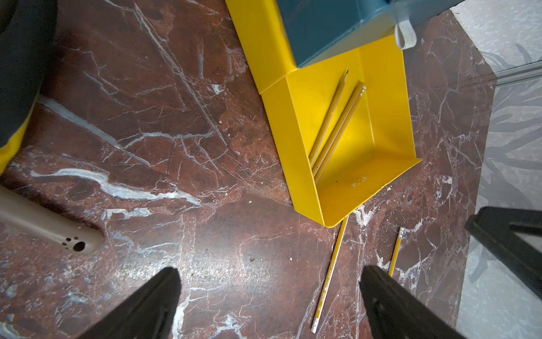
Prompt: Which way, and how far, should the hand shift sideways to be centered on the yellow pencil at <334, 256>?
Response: About 0.100 m to the right, I think.

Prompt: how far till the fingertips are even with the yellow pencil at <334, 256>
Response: About 0.142 m, forward only.

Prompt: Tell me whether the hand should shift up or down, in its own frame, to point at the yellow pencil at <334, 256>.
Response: The gripper should go down.

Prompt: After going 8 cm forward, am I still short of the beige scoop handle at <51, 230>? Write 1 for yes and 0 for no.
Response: 0

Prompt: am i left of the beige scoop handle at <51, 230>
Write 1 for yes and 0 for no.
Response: 0

